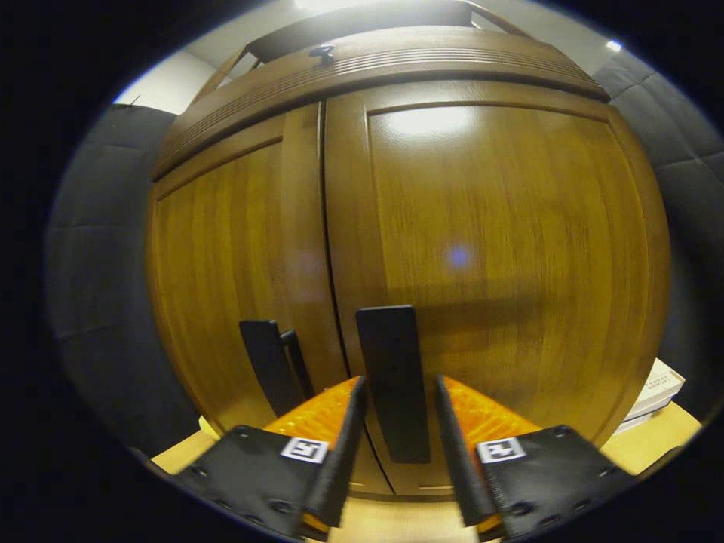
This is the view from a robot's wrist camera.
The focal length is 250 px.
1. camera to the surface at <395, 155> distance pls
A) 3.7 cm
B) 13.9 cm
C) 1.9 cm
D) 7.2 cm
B) 13.9 cm
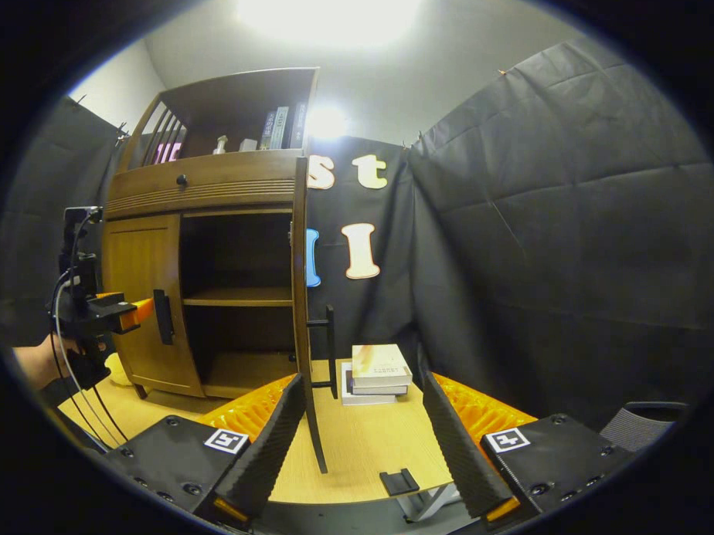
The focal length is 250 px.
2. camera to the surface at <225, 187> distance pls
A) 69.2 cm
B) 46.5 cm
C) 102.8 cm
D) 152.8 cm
B) 46.5 cm
